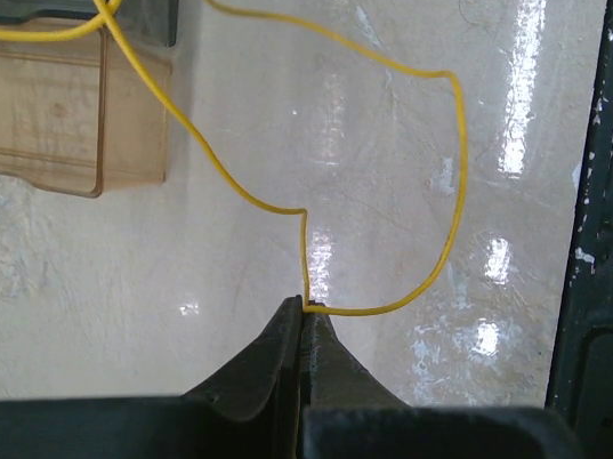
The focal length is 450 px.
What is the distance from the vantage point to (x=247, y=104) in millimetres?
260

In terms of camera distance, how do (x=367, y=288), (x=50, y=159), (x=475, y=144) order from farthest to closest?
(x=50, y=159)
(x=367, y=288)
(x=475, y=144)

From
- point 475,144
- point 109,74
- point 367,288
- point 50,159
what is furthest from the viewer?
point 50,159

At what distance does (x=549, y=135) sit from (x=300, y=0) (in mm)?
152

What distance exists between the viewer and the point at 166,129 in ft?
0.892

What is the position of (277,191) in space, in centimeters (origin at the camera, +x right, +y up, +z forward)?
(-1.6, 2.2, 26.3)

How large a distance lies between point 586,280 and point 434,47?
148 mm

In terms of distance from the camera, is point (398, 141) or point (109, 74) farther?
point (398, 141)

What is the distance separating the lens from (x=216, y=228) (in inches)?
10.85

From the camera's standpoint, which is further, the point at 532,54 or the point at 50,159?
the point at 50,159

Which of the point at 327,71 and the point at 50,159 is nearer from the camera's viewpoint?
the point at 327,71

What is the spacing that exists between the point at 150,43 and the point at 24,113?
4.53 inches

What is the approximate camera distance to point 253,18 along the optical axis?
0.253 m

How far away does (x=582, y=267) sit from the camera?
0.227m

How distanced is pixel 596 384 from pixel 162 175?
0.275 m

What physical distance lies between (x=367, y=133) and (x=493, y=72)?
0.073 metres

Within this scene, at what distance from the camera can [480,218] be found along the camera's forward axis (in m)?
0.238

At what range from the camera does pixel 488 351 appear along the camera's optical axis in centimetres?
24.7

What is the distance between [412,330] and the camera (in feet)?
0.839

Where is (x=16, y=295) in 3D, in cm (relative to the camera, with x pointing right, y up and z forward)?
(-20.2, -4.6, 31.7)

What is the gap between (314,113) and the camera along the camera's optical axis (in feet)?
0.826

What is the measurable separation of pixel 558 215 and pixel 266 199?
0.162 metres

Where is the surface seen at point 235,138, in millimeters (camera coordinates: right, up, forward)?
(-41, 53, 265)
